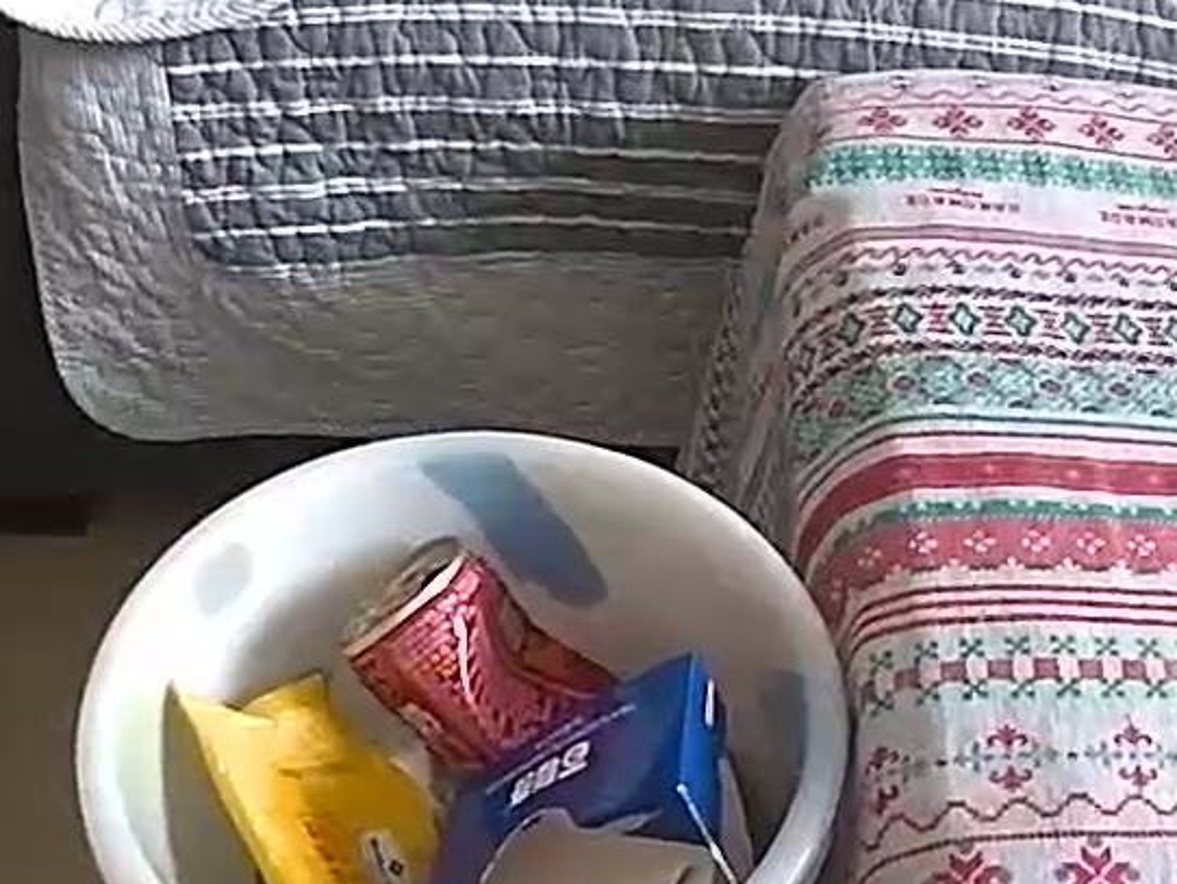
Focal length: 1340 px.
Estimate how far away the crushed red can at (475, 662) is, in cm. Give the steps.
Real size ≈ 4.8 cm
Opposite edges: (408, 726), (527, 614)
Size in the image = √((527 - 408)² + (726 - 614)²) = 163 px
Distance = focal length · real size / size in the image = 1340 · 4.8 / 163 = 39.5 cm
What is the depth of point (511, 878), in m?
0.32
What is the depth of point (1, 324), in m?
0.67
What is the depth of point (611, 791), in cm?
31.2
